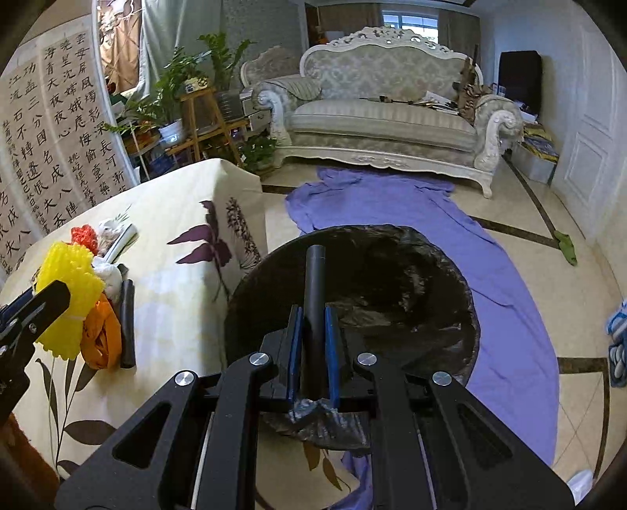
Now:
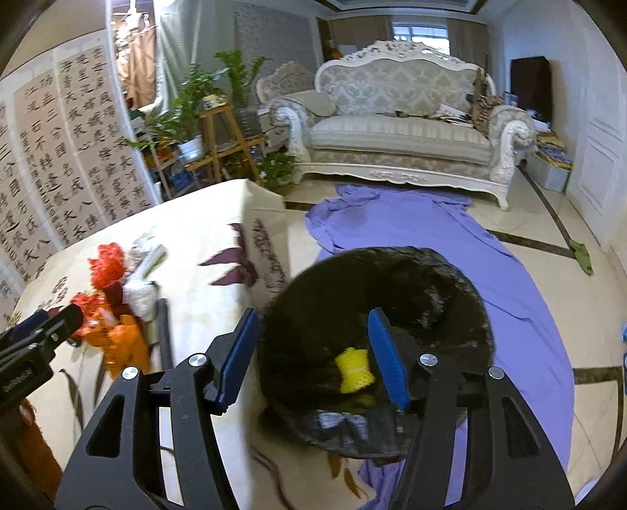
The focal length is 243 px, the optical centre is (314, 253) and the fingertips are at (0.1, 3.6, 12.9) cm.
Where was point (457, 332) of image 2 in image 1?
[439, 314]
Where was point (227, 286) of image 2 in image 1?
[194, 264]
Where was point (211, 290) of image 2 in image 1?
[178, 269]
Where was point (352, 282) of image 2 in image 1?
[327, 261]
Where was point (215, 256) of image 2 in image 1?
[183, 234]
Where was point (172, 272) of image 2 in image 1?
[141, 252]
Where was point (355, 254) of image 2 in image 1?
[330, 233]
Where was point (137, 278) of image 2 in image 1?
[108, 260]
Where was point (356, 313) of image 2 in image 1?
[333, 293]
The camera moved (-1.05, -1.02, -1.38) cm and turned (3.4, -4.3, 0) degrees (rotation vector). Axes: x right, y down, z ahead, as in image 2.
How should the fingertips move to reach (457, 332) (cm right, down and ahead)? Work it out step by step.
Same point in image 1: (439, 314)
Lens distortion: too large to triangulate
Estimated depth ≈ 26.8 cm
Right of the camera ≈ 18.8 cm
Down from the camera ≈ 10.4 cm
Offset = (right, down, depth) − fingertips = (18.8, 10.4, 26.8) − (0.1, 3.6, 12.9) = (18.7, 6.8, 13.9) cm
Is that point where the fingertips would close? no
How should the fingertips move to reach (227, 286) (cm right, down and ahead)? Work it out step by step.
Same point in image 1: (194, 264)
Lens distortion: too large to triangulate
Estimated depth ≈ 22.7 cm
Right of the camera ≈ -8.6 cm
Down from the camera ≈ 3.3 cm
Offset = (right, down, depth) − fingertips = (-8.6, 3.3, 22.7) − (0.1, 3.6, 12.9) = (-8.7, -0.3, 9.8) cm
Is that point where the fingertips would close? no
